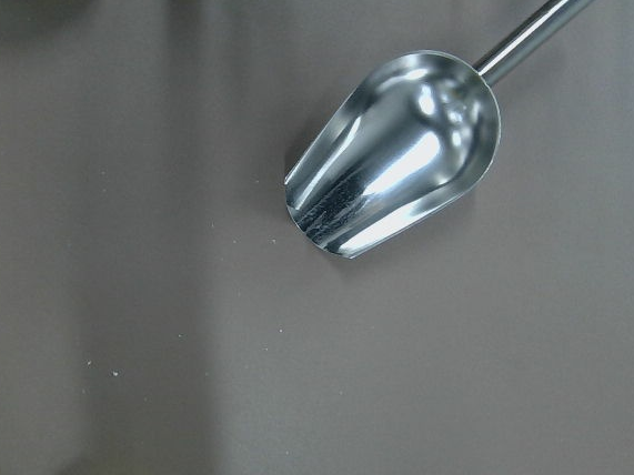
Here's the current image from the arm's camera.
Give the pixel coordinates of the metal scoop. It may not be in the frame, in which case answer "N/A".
(398, 157)

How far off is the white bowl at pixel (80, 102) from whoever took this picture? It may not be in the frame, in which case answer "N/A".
N/A

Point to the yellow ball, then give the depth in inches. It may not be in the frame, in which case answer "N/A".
N/A

